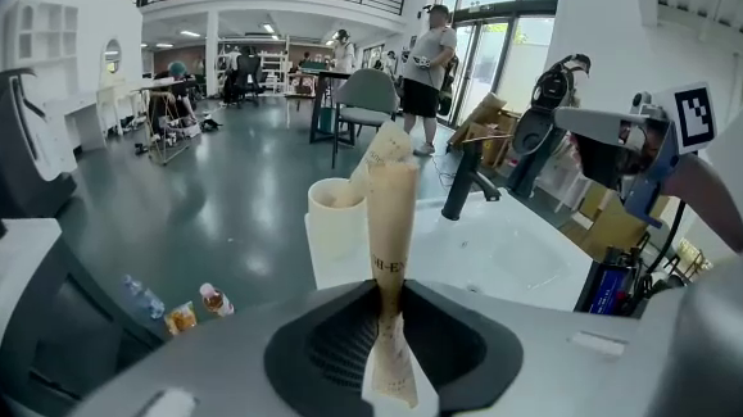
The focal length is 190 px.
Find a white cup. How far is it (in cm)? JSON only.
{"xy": [336, 229], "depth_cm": 25.0}
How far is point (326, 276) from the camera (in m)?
0.256
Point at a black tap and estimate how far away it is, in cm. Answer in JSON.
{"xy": [469, 173], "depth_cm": 36.3}
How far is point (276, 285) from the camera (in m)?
0.648
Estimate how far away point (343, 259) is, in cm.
27.7
